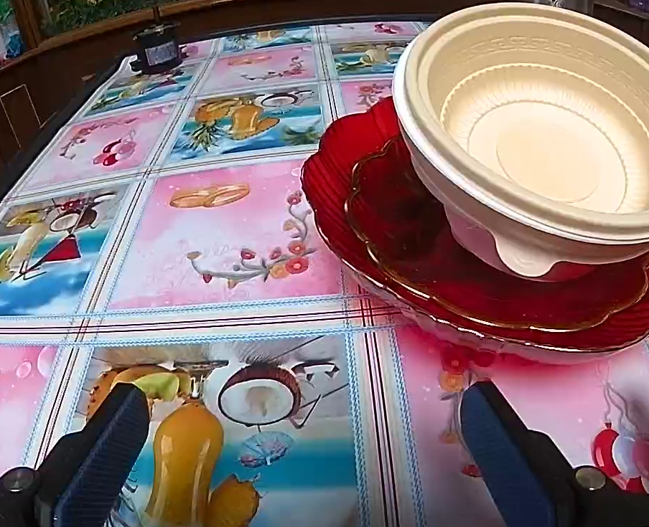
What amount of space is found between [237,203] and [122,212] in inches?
3.29

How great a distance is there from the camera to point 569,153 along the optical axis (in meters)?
0.192

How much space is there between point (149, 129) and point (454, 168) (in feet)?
1.056

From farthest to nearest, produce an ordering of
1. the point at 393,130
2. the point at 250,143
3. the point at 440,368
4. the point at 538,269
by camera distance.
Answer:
the point at 250,143
the point at 393,130
the point at 440,368
the point at 538,269

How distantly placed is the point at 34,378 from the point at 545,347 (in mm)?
227

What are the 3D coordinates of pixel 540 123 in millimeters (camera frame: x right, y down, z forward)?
(114, -73, 205)

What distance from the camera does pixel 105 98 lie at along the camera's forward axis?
46.7cm

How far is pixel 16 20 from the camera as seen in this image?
100.4 centimetres

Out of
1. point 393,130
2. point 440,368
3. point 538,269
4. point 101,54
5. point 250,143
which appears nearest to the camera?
point 538,269

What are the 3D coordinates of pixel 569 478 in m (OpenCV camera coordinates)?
(0.048, 0.041, 0.069)

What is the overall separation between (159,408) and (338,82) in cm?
35.2

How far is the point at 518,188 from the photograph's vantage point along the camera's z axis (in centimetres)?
13.6

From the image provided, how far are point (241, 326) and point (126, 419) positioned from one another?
0.349ft

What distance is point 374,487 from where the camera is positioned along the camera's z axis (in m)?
0.142

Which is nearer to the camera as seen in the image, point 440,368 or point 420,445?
point 420,445

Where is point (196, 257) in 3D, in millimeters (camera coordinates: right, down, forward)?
(-71, -3, 239)

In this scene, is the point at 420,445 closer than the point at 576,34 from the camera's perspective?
Yes

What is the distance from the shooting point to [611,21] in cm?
108.2

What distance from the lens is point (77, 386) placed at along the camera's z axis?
0.179 metres

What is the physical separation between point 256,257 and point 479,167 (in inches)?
5.20

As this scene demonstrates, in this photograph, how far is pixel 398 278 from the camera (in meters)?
0.177

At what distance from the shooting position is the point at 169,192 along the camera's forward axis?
0.950 feet

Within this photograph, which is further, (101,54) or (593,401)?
(101,54)
